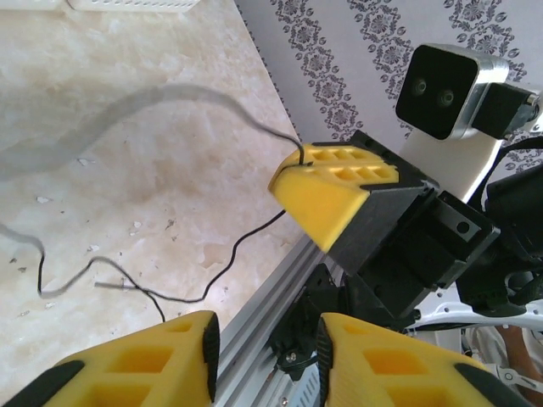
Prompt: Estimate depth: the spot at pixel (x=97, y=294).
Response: 0.269 meters

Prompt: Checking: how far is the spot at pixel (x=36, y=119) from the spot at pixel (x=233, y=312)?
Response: 0.270 meters

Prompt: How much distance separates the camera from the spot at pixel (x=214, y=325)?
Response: 0.085 meters

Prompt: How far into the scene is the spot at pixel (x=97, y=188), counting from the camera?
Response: 0.298 meters

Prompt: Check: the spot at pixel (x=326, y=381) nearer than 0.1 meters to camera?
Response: yes

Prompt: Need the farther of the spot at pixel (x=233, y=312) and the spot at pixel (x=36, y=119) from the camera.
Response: the spot at pixel (x=233, y=312)

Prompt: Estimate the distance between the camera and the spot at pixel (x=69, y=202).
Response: 0.274 meters

